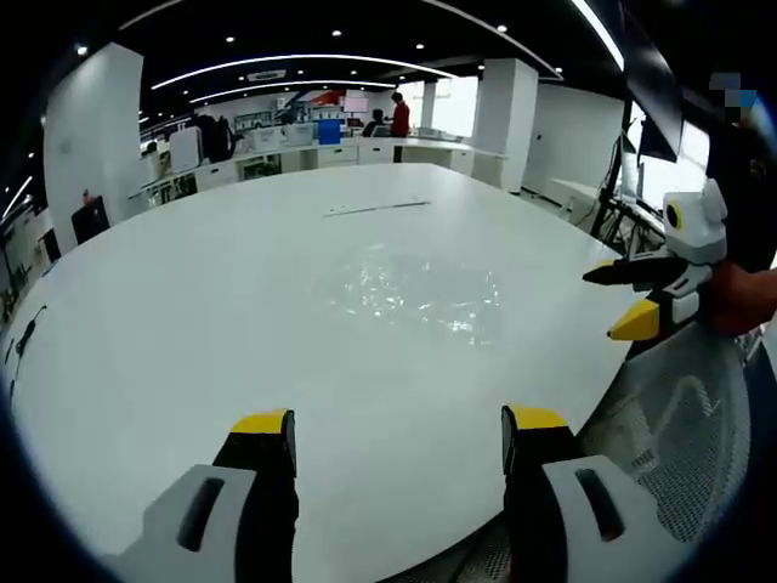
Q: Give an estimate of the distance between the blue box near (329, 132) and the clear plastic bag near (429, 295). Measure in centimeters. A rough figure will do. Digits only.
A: 227
